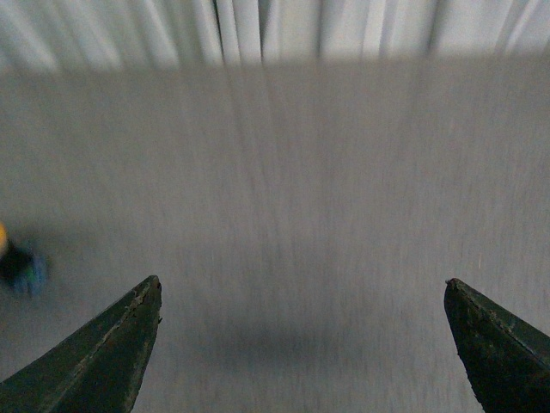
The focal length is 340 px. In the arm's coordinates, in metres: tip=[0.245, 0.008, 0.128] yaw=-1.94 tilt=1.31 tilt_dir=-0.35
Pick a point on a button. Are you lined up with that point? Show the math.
Button: at (15, 262)
Spot straight below the gripper: below the picture
Gap right in the picture ~ -0.285 m
Gap up in the picture ~ 0.146 m
Picture right, in the arm's axes = (cos(yaw), sin(yaw)) = (cos(-1.94), sin(-1.94)) = (-0.361, -0.933)
Picture up, in the arm's axes = (-sin(yaw), cos(yaw)) = (0.933, -0.361)
Move = gap right * picture right + gap up * picture up = -0.285 * (-0.361, -0.933) + 0.146 * (0.933, -0.361) = (0.239, 0.213) m
Goal = tip + move = (0.245, 0.008) + (0.239, 0.213) = (0.484, 0.221) m
Length of the move = sqrt(0.239**2 + 0.213**2) = 0.320 m
Lined up (within 0.02 m)? 0.320 >= 0.02, so no
